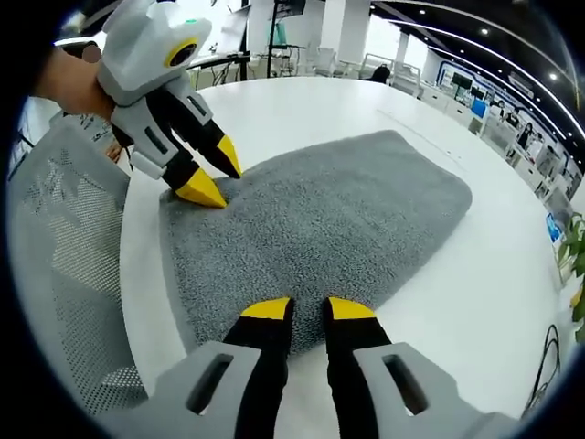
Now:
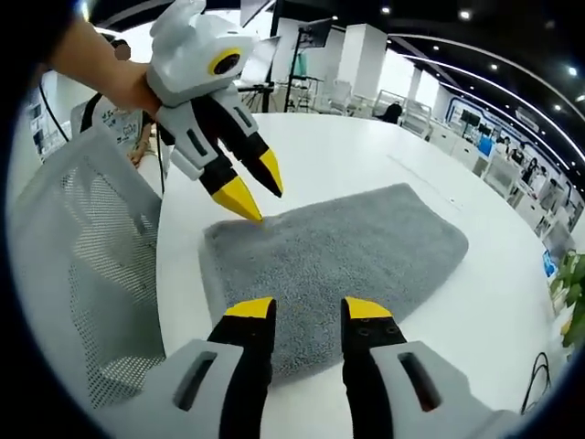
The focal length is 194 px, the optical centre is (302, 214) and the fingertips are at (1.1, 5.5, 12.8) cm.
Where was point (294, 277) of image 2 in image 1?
[255, 239]
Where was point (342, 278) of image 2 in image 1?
[315, 235]
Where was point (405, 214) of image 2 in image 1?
[394, 161]
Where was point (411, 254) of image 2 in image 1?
[404, 204]
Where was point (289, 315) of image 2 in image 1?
[247, 287]
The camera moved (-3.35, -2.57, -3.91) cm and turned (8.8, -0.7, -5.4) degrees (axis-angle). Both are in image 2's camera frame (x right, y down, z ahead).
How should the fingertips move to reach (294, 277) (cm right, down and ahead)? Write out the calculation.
Match in image 1: (255, 239)
Lens distortion: small
Corrected for the turn = (255, 239) rotated by (-8.8, 0.7, 5.4) degrees = (252, 265)
Parallax in x = 252 - 294 = -42 px
Pixels from centre = 252 - 302 = -50 px
Depth = (focal length × move right - pixels from centre × move ahead) / parallax = (194 × (-3.35) - (-50) × (-3.91)) / (-42) = (-649.9 - 195.5) / (-42) = -845.4 / (-42) = 20.1 cm
Right of the camera ≈ -0.8 cm
Down from the camera ≈ 6.8 cm
Offset = (right, down, depth) - fingertips = (-0.8, 6.8, 20.1) - (1.1, 5.5, 12.8) = (-1.9, 1.3, 7.3) cm
If I closed now, would that point be between the fingertips? no
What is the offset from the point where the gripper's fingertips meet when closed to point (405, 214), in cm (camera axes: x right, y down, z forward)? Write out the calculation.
Match in image 1: (394, 161)
Lens distortion: too large to triangulate
Estimated depth ≈ 30.6 cm
Right of the camera ≈ 18.0 cm
Down from the camera ≈ 0.0 cm
Offset = (right, down, depth) - fingertips = (18.0, 0.0, 30.6) - (1.1, 5.5, 12.8) = (16.9, -5.5, 17.8) cm
If I closed now, would that point be between the fingertips? no
